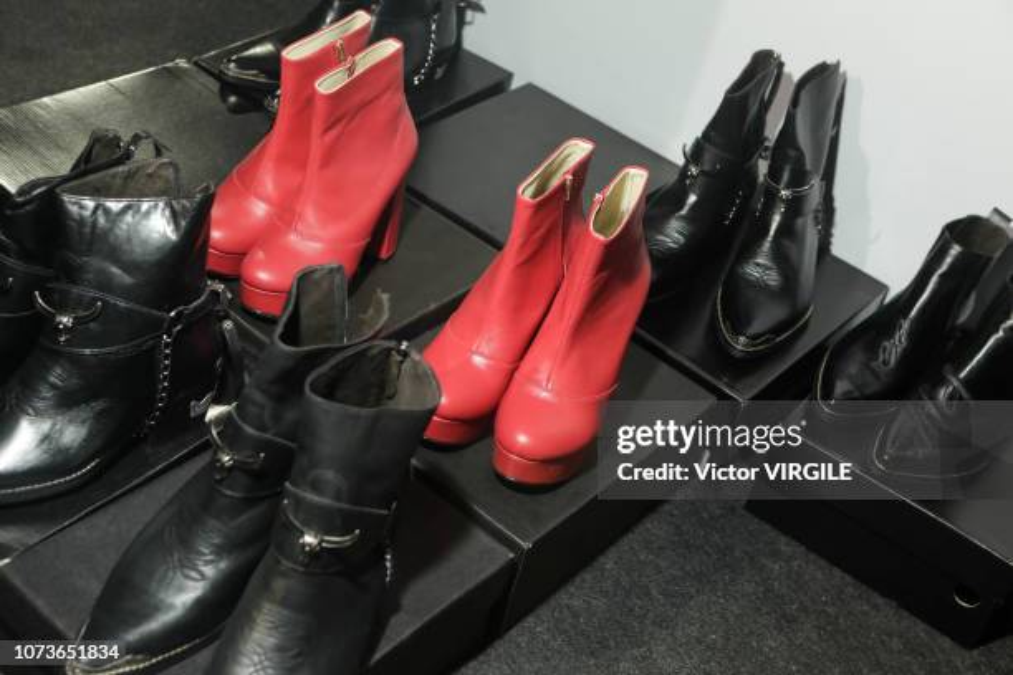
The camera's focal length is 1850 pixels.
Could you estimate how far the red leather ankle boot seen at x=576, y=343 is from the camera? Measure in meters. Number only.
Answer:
1.37
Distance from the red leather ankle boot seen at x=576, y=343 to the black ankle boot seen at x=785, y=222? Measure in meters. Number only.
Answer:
0.28
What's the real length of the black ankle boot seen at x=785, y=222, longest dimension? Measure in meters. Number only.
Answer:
0.25
